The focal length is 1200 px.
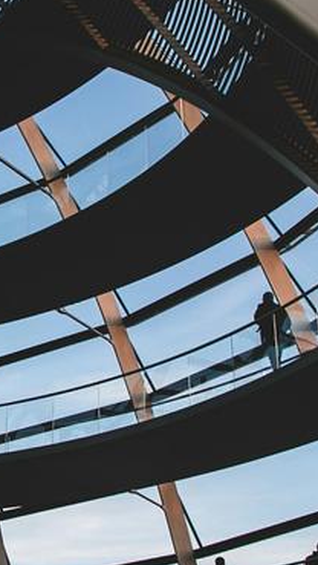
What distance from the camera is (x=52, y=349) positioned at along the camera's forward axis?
92.4ft

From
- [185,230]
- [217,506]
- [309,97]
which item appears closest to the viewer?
[309,97]

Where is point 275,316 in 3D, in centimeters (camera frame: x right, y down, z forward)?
(206, 59, 2118)

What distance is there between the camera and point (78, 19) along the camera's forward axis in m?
16.8

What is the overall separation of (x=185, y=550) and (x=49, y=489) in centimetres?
313

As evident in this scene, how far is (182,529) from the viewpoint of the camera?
2486cm

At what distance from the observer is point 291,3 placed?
6.54m

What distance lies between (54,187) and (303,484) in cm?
846

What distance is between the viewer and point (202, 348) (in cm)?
2296

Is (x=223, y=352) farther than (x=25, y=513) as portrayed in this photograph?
No

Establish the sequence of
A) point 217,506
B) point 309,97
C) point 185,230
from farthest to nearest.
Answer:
point 217,506, point 185,230, point 309,97

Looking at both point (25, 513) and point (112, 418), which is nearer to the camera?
point (112, 418)

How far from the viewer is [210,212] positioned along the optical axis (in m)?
20.2

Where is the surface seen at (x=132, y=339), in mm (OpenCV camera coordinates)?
(-588, 1241, 26399)

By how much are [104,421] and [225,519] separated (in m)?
3.33

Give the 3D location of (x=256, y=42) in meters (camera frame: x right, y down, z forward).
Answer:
(1.13, -2.79, 13.81)

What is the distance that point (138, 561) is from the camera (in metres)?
25.8

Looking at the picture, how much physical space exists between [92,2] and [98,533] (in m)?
13.9

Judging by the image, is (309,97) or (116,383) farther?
(116,383)

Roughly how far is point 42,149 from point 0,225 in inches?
81.9

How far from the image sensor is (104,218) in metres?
20.9

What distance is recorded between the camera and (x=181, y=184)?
19312 millimetres

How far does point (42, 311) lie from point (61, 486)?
3.67 meters
